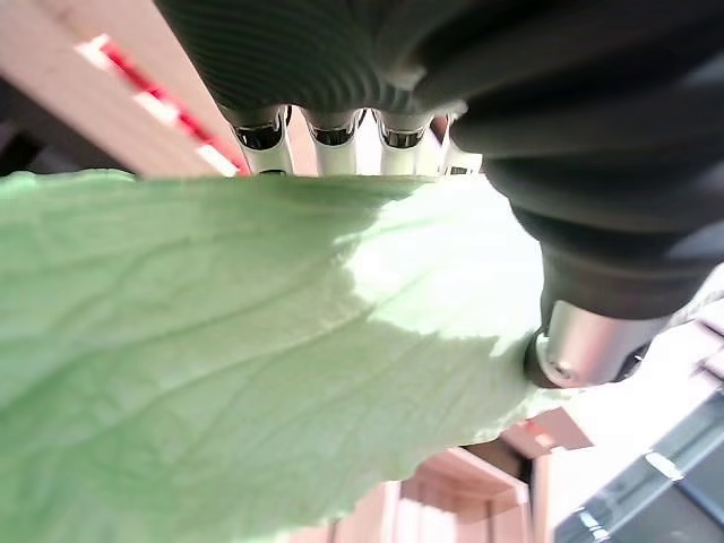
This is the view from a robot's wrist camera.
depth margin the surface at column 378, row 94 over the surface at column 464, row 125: 2.0 cm
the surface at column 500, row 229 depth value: 12.5 cm
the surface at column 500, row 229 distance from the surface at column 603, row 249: 6.4 cm
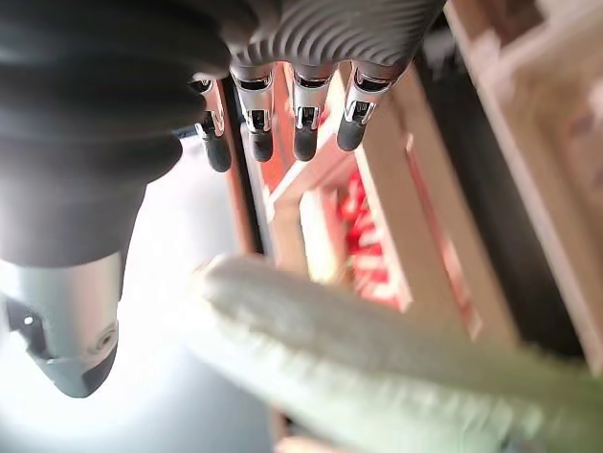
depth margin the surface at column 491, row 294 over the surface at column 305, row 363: 23.1 cm
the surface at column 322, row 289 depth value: 19.8 cm
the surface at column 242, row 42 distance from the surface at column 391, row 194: 34.5 cm
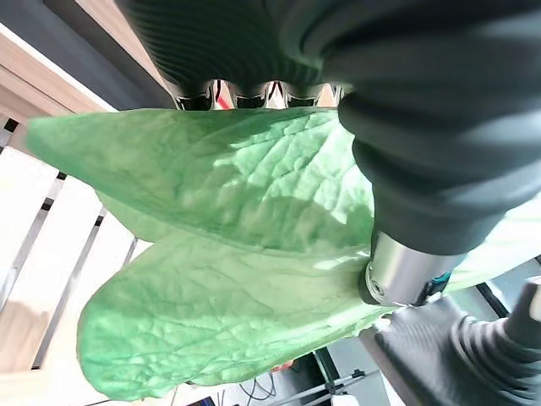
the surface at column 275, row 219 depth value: 10.9 cm
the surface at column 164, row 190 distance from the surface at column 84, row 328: 6.3 cm
